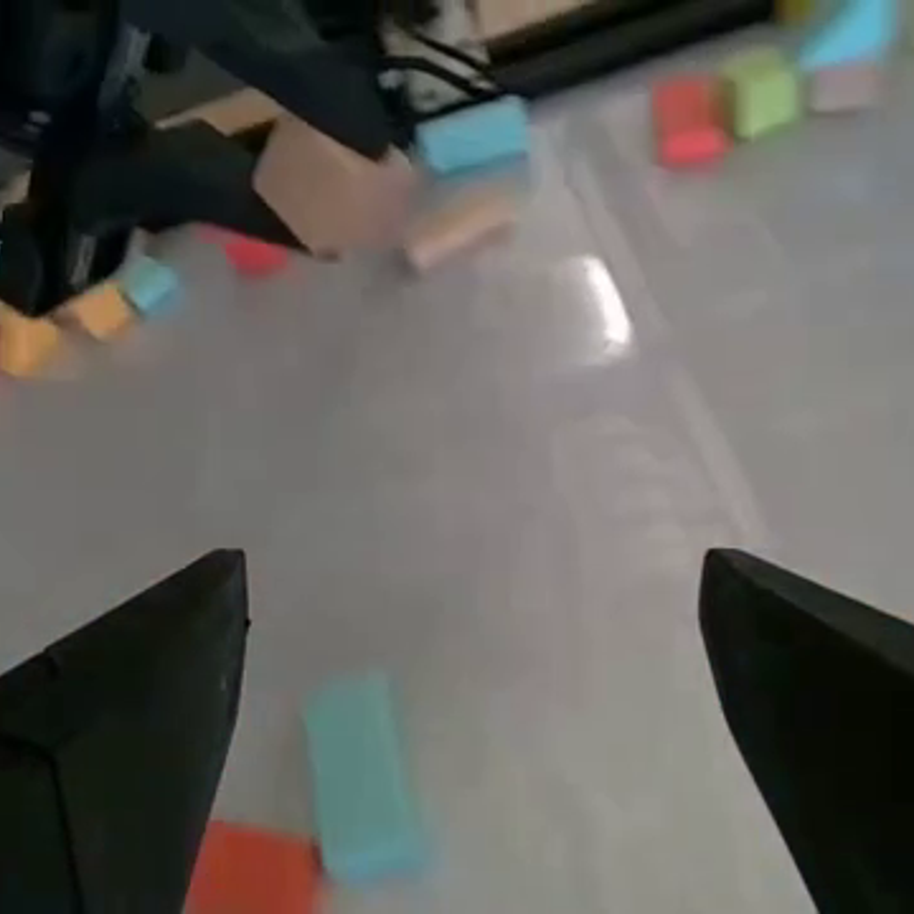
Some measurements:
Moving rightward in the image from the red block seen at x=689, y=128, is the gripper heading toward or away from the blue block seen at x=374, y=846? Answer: away from
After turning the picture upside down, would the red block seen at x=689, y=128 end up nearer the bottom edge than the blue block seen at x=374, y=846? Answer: yes
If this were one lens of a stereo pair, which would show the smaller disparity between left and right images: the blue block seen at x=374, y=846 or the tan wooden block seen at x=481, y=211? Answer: the tan wooden block
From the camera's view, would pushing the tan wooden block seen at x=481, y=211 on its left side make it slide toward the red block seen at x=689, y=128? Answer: yes
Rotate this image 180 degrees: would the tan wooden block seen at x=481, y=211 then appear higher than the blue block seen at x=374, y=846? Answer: no
